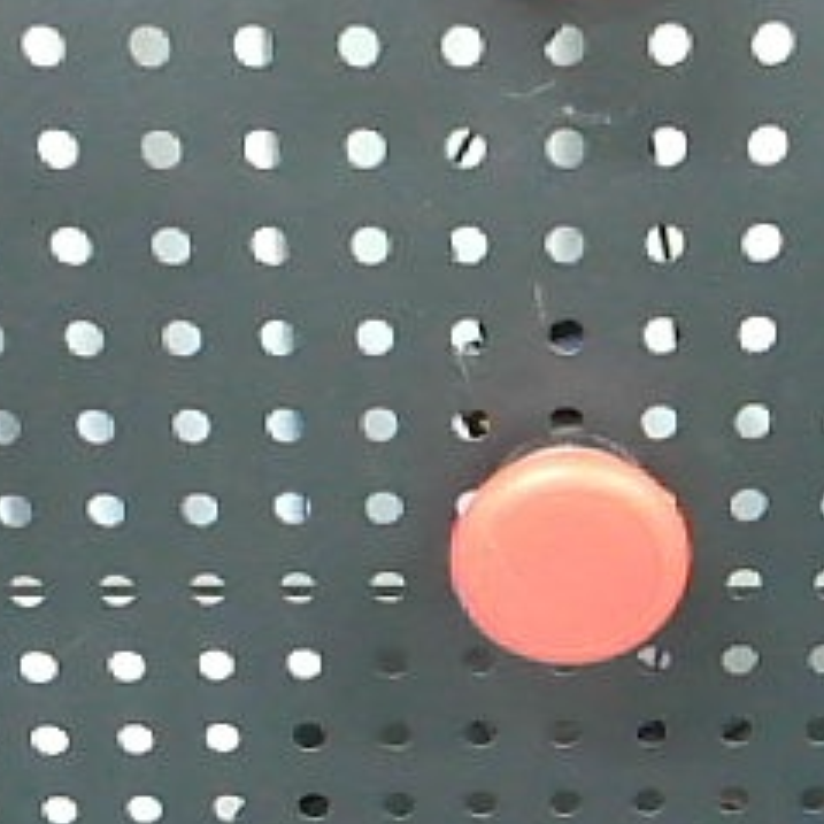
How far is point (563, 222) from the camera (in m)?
0.272
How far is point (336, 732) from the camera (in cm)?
31.4
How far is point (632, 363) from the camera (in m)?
0.282
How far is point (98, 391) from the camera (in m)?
0.282
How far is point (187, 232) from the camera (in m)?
0.271
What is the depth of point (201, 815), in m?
0.321
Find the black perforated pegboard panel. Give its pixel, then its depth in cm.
(208, 591), 29.9 cm
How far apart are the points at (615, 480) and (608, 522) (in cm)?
0.7
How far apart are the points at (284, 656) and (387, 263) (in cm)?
7.6
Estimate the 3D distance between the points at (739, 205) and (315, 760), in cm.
12.9
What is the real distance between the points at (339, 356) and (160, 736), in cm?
8.2
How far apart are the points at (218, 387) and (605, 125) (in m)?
0.077
